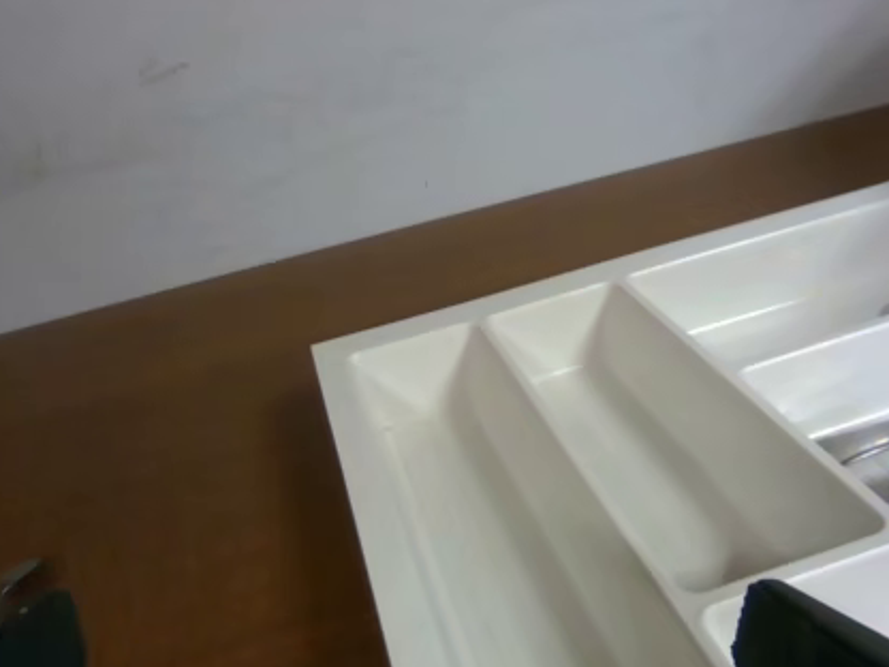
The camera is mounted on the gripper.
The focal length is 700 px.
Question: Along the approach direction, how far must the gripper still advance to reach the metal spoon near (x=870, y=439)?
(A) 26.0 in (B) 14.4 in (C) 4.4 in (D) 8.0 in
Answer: D

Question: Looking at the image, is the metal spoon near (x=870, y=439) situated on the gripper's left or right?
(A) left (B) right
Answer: B

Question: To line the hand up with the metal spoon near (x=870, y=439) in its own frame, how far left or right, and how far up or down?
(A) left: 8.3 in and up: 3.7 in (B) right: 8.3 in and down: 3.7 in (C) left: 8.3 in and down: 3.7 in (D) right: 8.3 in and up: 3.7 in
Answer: B

